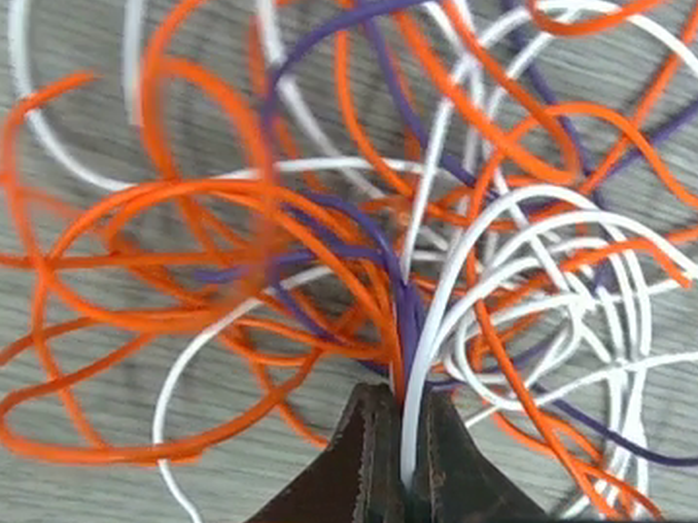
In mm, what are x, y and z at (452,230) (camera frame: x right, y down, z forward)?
(20, -6, 147)

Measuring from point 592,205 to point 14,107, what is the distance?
0.105 meters

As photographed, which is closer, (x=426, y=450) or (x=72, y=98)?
(x=426, y=450)

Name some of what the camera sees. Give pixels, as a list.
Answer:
- purple strand (405, 331)

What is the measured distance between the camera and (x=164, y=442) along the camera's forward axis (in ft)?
0.520

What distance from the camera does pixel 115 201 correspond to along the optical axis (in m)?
0.137

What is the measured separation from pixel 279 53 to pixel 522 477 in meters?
0.106

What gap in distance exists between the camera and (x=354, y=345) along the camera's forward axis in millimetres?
150

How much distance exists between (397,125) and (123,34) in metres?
0.049

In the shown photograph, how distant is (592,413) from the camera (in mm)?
167

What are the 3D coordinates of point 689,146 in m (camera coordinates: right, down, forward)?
(0.069, -0.023, 0.151)

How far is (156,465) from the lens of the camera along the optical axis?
6.29 inches

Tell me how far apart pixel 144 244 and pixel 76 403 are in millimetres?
35

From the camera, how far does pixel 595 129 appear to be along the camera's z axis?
148mm

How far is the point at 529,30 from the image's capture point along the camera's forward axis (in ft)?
0.463

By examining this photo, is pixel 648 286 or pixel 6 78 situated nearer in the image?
pixel 6 78

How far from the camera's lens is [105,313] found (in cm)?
13.5

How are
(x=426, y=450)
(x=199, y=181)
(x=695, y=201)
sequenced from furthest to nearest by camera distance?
(x=695, y=201), (x=199, y=181), (x=426, y=450)
